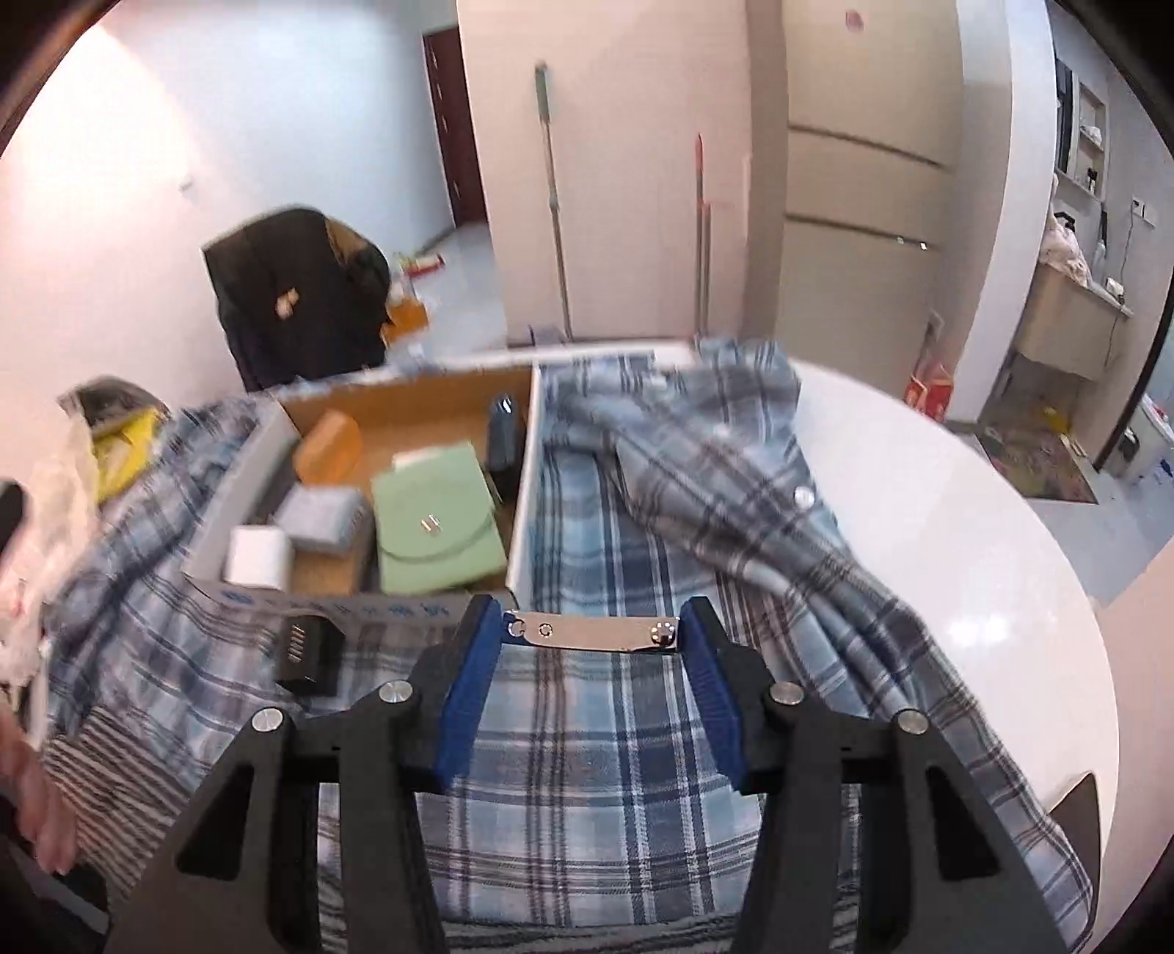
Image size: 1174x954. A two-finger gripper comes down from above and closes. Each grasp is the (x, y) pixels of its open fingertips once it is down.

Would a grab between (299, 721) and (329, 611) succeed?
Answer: No

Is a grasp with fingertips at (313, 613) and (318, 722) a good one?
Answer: No

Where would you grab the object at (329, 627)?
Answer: [[275, 658], [357, 663]]

